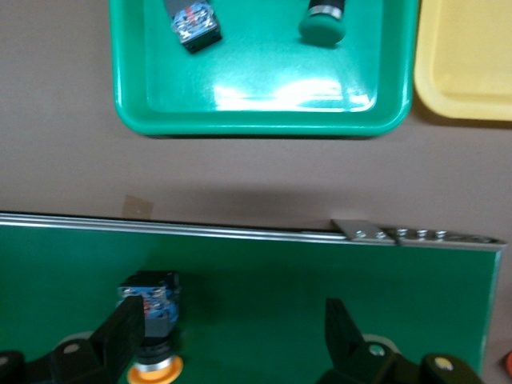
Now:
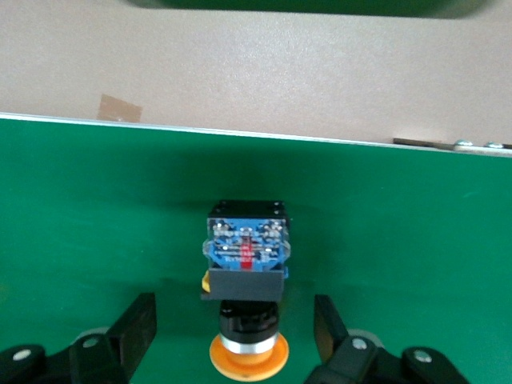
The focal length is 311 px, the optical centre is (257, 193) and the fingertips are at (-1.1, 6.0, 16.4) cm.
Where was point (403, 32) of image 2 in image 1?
[332, 149]
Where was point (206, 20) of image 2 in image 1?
[196, 145]
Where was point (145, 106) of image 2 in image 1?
[156, 202]
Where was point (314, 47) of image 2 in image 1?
[271, 161]
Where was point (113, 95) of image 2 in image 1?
[133, 195]
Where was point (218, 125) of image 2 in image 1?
[202, 215]
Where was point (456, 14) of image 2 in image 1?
[367, 137]
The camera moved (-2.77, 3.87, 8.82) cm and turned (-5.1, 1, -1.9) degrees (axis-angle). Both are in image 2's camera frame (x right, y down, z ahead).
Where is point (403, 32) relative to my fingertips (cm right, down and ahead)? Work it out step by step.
In image 1: (332, 149)
Lens distortion: small
Corrected for the turn = (332, 149) rotated by (5.1, -1, 1.9) degrees = (329, 123)
Disparity in y = 123 - 32 = 91 px
Pixels from centre = 123 - 193 = -70 px
Depth = (focal length * move down - pixels from centre * move ahead) / disparity = (311 * 3.87 - (-70) * 8.82) / 91 = (1203.57 - (-617.4)) / 91 = 1820.97 / 91 = 20.0 cm
Right of the camera: about 9.5 cm
Down from the camera: about -10.5 cm
Offset = (right, down, depth) - fingertips = (9.5, -10.5, 20.0) - (-1.1, 6.0, 16.4) = (10.6, -16.5, 3.6) cm
Between the fingers? no
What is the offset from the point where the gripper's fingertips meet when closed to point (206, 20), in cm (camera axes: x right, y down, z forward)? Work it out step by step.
In image 1: (196, 145)
Lens distortion: small
Corrected for the turn = (196, 145) rotated by (5.1, -1, 1.9) degrees = (191, 114)
Disparity in y = 114 - 20 = 94 px
Pixels from centre = 114 - 193 = -79 px
Depth = (focal length * move down - pixels from centre * move ahead) / disparity = (311 * 3.87 - (-79) * 8.82) / 94 = (1203.57 - (-696.78)) / 94 = 1900.35 / 94 = 20.2 cm
Right of the camera: about -3.4 cm
Down from the camera: about -11.4 cm
Offset = (right, down, depth) - fingertips = (-3.4, -11.4, 20.2) - (-1.1, 6.0, 16.4) = (-2.3, -17.4, 3.8) cm
Between the fingers? no
